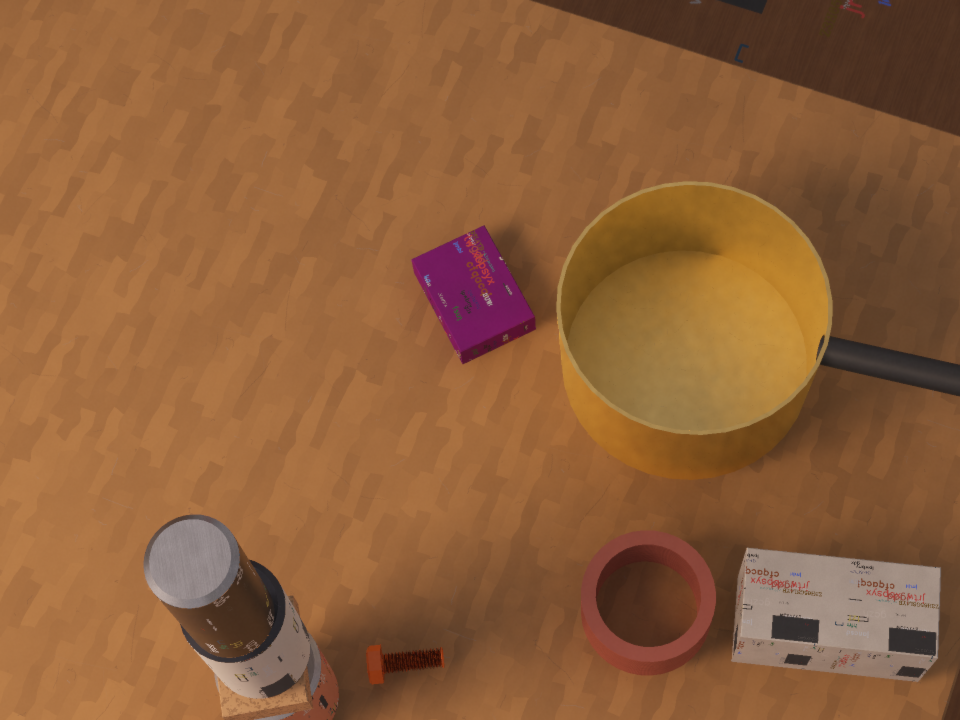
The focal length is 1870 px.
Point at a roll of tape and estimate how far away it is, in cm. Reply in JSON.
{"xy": [669, 557], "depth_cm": 138.1}
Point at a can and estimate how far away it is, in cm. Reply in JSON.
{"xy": [209, 585], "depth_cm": 101.1}
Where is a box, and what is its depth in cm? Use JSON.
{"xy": [473, 294], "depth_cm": 146.4}
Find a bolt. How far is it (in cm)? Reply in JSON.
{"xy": [399, 662], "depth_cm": 137.2}
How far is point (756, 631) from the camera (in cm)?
130.1
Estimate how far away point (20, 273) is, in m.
1.52
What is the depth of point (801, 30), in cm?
257.5
